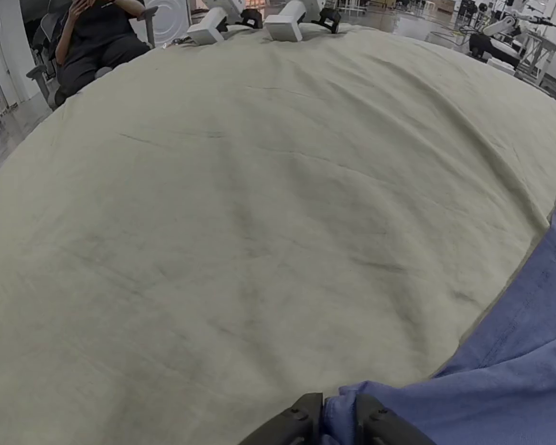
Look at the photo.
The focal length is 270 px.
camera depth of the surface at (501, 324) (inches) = 4
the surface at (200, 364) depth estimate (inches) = 5
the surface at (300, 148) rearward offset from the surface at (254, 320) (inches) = 4
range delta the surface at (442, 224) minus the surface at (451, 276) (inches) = 1
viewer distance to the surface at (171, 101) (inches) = 13
